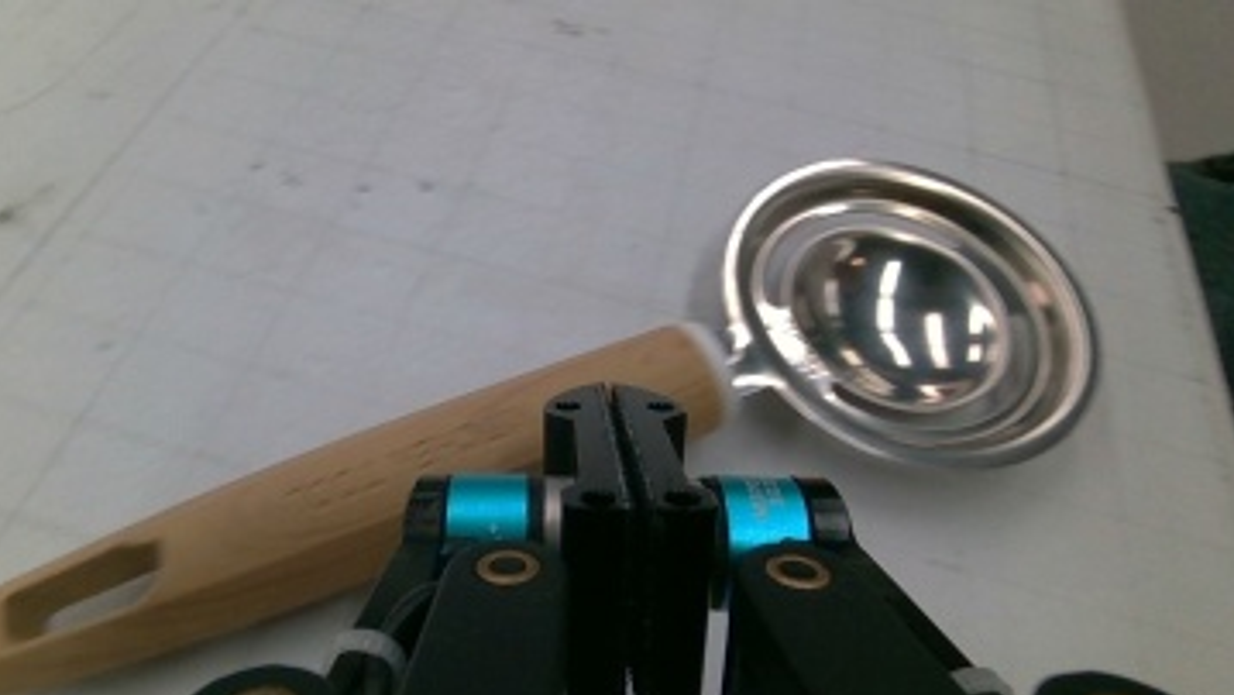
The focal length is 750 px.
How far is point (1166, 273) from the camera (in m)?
0.175
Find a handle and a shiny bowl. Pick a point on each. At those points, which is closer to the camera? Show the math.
Handle: at (307, 517), depth ≈ 11.0 cm
Shiny bowl: at (909, 314), depth ≈ 15.6 cm
Comparison: 11.0 < 15.6
Closer to the camera: handle
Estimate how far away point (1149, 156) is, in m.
0.198
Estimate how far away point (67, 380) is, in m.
0.136
